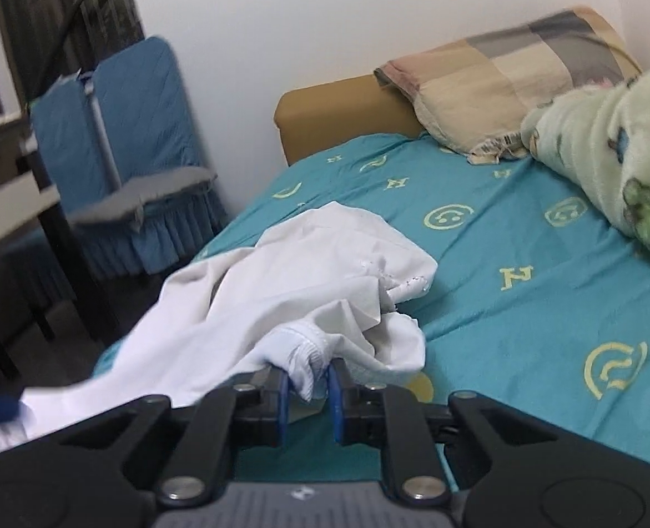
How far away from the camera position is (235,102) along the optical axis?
4.088 ft

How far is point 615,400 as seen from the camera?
242 millimetres

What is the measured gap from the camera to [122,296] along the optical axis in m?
1.40

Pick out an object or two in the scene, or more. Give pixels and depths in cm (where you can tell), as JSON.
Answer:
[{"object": "patchwork pillow", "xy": [504, 77], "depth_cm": 79.8}, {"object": "white garment", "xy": [298, 282]}, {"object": "teal bedsheet", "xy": [548, 316], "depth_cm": 33.9}]

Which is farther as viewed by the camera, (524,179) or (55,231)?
(55,231)

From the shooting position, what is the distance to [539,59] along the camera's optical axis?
79.1cm

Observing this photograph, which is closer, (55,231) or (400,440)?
(400,440)

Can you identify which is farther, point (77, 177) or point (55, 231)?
point (77, 177)

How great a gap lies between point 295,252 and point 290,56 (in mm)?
978

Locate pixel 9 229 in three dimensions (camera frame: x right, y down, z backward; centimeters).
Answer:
(-60.7, -7.1, -62.7)

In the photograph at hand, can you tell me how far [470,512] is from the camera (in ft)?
0.16

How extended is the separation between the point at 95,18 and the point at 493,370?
1802mm

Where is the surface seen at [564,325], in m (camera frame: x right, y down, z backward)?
(0.217, 0.054, -0.325)

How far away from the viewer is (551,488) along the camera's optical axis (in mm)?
51

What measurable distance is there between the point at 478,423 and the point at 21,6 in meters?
2.27

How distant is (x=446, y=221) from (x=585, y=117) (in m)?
0.26

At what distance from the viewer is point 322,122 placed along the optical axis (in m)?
1.07

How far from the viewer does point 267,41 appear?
3.691 ft
